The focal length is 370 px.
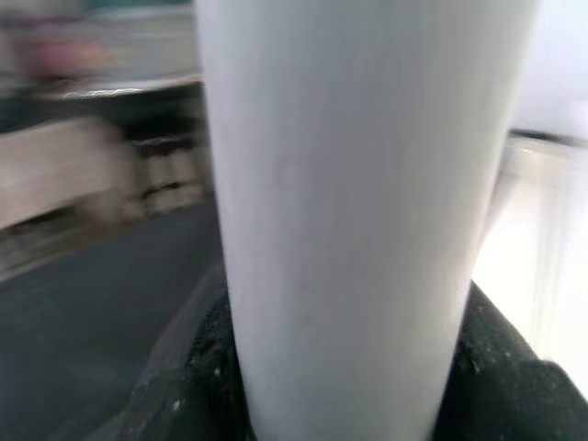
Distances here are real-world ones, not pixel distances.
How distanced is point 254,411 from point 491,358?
39 millimetres

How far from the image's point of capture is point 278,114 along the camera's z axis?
5.0 cm

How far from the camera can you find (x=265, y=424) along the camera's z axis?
0.201ft

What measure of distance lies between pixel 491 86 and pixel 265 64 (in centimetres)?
3.0

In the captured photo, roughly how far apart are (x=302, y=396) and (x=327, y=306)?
0.048 feet

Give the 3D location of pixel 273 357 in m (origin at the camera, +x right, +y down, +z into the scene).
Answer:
(-0.004, 0.021, 0.056)

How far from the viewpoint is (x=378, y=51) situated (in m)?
0.045

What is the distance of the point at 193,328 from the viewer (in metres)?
0.062

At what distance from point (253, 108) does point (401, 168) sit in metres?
0.022

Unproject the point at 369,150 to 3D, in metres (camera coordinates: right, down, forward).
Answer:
(0.010, -0.009, 0.050)

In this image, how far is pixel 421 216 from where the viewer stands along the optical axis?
5.4 cm

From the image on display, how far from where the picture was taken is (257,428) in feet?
0.207

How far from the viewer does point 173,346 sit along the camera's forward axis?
0.060 metres

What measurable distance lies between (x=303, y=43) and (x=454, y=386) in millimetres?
56

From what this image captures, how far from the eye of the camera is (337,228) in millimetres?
54

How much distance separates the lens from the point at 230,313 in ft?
0.209

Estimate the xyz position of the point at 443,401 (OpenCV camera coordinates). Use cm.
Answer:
(2.4, 3.0, 6.2)
